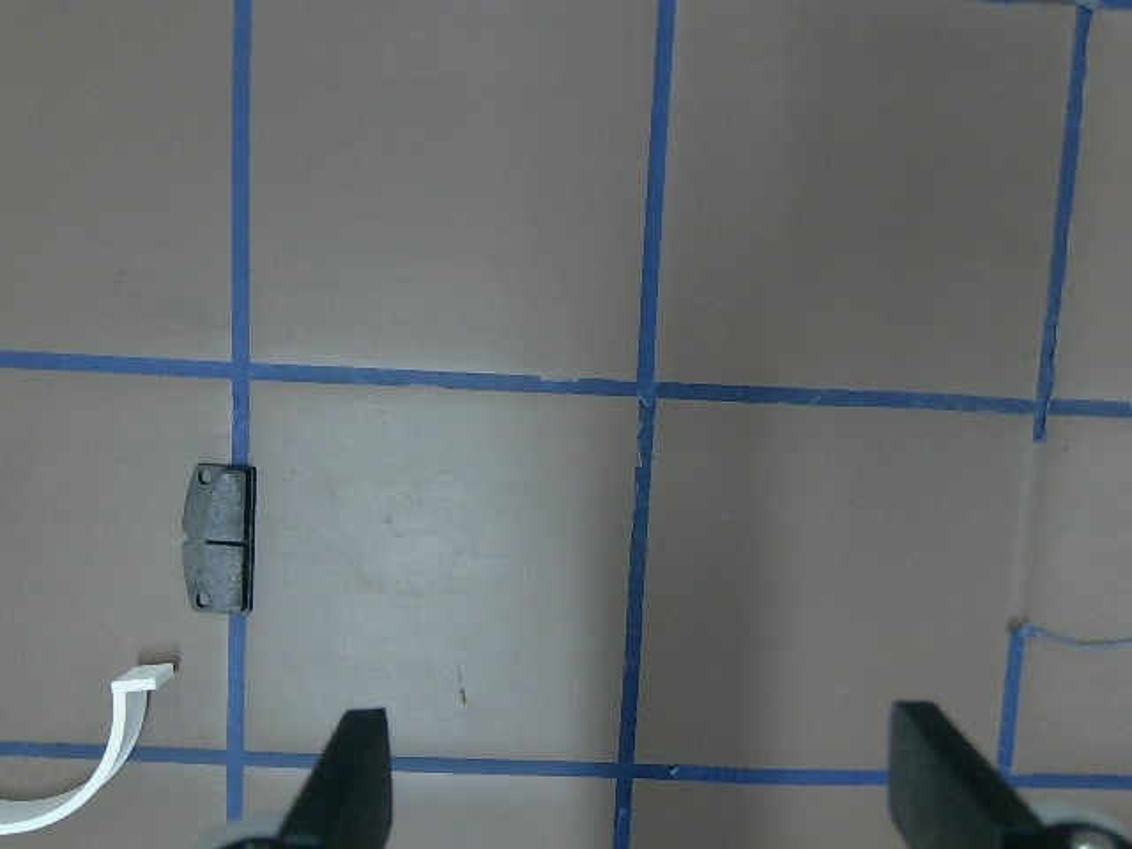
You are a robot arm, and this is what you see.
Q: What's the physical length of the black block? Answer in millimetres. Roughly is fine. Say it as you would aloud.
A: Ninety millimetres.
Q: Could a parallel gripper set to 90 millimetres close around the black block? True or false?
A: True.
